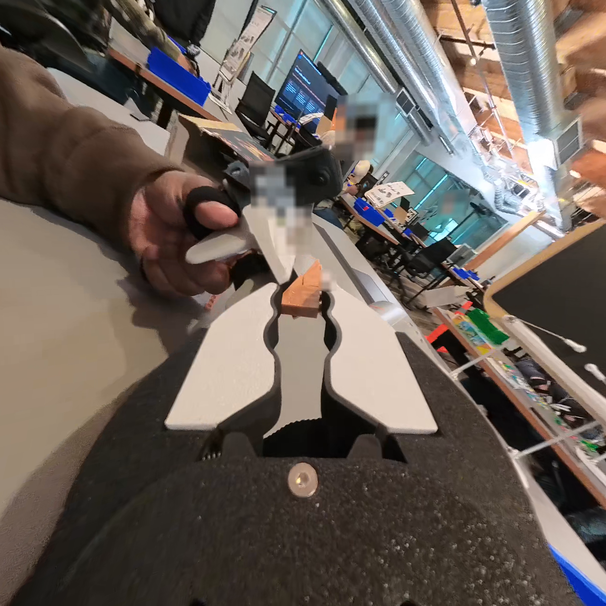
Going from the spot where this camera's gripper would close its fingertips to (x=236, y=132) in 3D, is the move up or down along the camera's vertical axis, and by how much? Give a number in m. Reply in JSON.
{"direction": "up", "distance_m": 0.374}

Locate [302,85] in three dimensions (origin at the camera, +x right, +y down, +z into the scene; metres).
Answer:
(-0.015, -4.178, 4.888)

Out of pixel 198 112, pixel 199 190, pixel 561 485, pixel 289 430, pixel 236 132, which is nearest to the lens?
pixel 199 190

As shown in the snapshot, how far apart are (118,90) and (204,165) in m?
1.344

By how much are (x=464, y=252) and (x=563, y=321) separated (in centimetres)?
393.8

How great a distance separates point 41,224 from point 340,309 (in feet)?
0.878

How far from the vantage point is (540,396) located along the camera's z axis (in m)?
1.609

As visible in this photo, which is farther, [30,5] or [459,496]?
[30,5]

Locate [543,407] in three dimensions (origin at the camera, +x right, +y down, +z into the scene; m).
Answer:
(1.424, 0.616, 1.502)

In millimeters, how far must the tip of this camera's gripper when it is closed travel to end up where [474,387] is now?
1989

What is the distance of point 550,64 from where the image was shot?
98.72 inches

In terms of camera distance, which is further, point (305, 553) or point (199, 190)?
point (199, 190)

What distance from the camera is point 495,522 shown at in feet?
0.158

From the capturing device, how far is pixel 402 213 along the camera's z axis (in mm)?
4843

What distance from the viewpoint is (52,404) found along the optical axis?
141 mm

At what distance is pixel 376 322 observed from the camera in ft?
0.329

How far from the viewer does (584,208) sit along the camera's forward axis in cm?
489.4

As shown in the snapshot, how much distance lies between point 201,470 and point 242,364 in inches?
1.27

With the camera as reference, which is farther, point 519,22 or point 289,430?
point 519,22

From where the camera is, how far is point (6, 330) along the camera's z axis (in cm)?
15.1

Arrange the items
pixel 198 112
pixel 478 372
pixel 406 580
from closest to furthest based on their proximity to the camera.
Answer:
pixel 406 580
pixel 198 112
pixel 478 372

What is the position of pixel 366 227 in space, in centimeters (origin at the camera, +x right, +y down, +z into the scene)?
(64.0, -76.1, 255.9)

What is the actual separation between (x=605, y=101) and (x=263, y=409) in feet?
18.734

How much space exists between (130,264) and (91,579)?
0.832 feet

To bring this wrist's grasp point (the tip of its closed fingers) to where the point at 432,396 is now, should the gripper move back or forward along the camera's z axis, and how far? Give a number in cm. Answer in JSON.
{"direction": "back", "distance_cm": 7.3}

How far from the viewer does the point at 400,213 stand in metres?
4.892

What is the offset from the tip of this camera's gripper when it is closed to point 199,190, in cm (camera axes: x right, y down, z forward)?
(-6.8, -6.7, 2.6)
